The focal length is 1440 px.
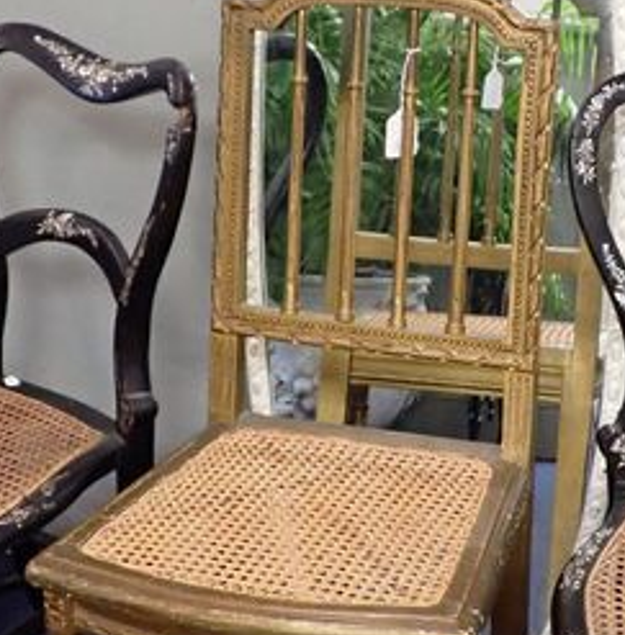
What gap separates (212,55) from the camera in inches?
78.5

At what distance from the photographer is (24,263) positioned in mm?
2241

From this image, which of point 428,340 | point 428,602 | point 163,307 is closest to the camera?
point 428,602

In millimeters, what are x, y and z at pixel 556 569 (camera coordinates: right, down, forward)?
(318, 327, 1871)

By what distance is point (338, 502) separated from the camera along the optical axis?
5.14ft

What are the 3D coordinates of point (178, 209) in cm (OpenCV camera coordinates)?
(-16, -13, 177)

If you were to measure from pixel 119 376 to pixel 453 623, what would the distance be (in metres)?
0.66

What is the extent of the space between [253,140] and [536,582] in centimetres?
70

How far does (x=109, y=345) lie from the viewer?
2.24 meters

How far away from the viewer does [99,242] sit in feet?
6.13

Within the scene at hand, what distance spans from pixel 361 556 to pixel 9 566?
104cm

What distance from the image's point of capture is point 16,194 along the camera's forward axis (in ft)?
7.18

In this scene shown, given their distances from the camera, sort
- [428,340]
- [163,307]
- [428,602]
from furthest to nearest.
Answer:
[163,307], [428,340], [428,602]

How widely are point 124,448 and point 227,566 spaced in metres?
0.39

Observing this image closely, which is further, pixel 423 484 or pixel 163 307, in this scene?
pixel 163 307

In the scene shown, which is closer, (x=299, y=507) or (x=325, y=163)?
(x=299, y=507)

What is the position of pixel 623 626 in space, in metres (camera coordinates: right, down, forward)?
(0.30, 0.29, 1.37)

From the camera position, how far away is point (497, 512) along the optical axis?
1537 mm

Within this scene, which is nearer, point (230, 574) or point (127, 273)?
point (230, 574)

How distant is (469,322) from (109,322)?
71cm

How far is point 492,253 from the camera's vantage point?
1696 millimetres

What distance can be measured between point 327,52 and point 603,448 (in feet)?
1.98

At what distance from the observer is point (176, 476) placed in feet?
5.37
